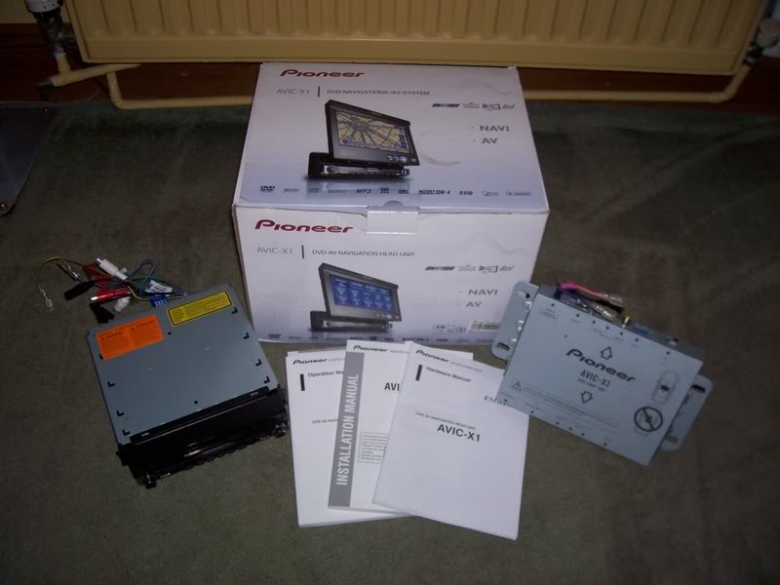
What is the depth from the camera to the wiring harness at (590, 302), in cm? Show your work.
Opposite edges: (557, 284), (629, 319)
Physical size across the view ≈ 8.5 cm
Apparent size = √((629 − 557)² + (319 − 284)²) = 80 px
Focal length ≈ 770 px
Distance from the camera = focal length × physical size / apparent size = 770 × 8.5 / 80 = 81.8 cm
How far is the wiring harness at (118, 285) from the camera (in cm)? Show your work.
Opposite edges: (36, 287), (183, 291)
Physical size across the view ≈ 18.9 cm
Apparent size = √((183 − 36)² + (291 − 287)²) = 147 px
Distance from the camera = focal length × physical size / apparent size = 770 × 18.9 / 147 = 99.0 cm
